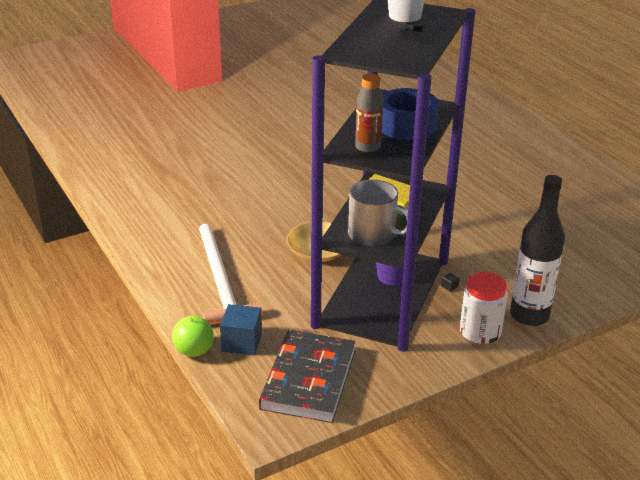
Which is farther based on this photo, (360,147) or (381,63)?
(360,147)

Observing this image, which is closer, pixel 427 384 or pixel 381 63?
pixel 381 63

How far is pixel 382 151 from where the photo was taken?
5.276 ft

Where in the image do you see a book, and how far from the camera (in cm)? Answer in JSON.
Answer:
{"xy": [308, 376], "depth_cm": 164.8}

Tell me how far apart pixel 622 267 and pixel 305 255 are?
2.140 feet

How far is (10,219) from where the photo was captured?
344.9cm

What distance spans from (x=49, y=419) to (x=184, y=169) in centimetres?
87.5

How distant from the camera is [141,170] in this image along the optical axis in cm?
225.6

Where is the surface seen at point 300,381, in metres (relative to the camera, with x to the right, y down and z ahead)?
(-0.033, 0.243, 1.637)

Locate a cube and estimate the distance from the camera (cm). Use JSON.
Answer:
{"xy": [450, 282], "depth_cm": 187.4}

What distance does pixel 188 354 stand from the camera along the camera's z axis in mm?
1696

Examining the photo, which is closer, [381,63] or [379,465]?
[381,63]

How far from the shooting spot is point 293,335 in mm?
1736

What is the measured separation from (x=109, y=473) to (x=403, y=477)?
2.512 feet

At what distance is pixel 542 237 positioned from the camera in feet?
5.566

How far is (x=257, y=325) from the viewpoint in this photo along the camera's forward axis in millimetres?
1721

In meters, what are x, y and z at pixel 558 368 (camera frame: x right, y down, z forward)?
(0.708, 0.382, 2.833)

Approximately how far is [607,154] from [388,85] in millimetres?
1583

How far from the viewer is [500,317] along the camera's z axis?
1730 mm
